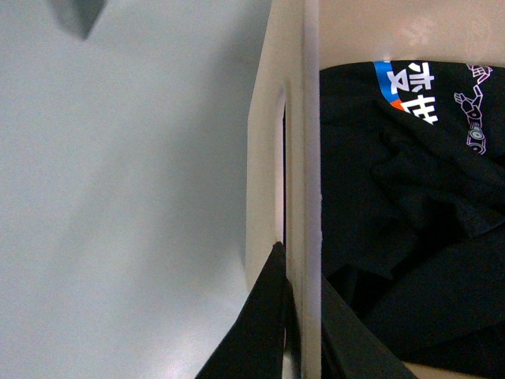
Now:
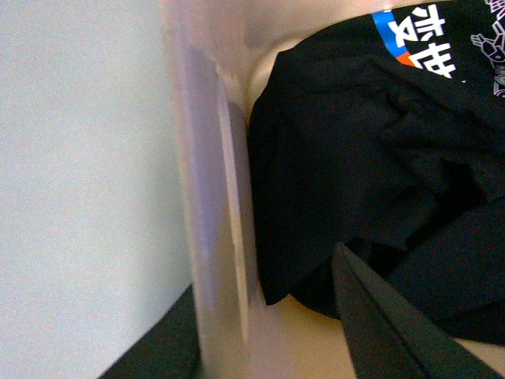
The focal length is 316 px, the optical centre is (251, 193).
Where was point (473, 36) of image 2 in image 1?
[455, 94]
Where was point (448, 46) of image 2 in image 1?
[433, 99]
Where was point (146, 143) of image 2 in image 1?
[164, 183]
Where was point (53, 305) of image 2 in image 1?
[68, 346]
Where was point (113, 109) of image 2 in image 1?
[131, 151]
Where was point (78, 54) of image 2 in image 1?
[98, 100]
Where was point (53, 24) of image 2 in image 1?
[74, 72]
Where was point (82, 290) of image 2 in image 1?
[99, 329]
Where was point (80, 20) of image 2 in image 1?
[100, 69]
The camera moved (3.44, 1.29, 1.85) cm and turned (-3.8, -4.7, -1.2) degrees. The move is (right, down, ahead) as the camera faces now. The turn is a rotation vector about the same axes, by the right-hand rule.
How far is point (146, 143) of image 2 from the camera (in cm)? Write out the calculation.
Match in image 1: (164, 183)
Lens distortion: small
With the camera's turn undone = (164, 183) rotated by (3.8, 4.7, 1.2) degrees = (191, 161)
Shift in x = 191 - 146 = 45 px
Pixels from centre = 191 - 251 = -60 px
Depth = (focal length * move right - pixels from centre * move ahead) / shift = (316 * 3.44 - (-60) * 1.85) / 45 = (1087.04 - (-111)) / 45 = 1198.04 / 45 = 26.6 cm
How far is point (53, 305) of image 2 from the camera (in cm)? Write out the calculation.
Match in image 1: (68, 346)
Lens distortion: small
With the camera's turn undone = (68, 346) rotated by (3.8, 4.7, 1.2) degrees = (103, 312)
Shift in x = 103 - 53 = 50 px
Pixels from centre = 103 - 251 = -148 px
Depth = (focal length * move right - pixels from centre * move ahead) / shift = (316 * 3.44 - (-148) * 1.85) / 50 = (1087.04 - (-273.8)) / 50 = 1360.84 / 50 = 27.2 cm
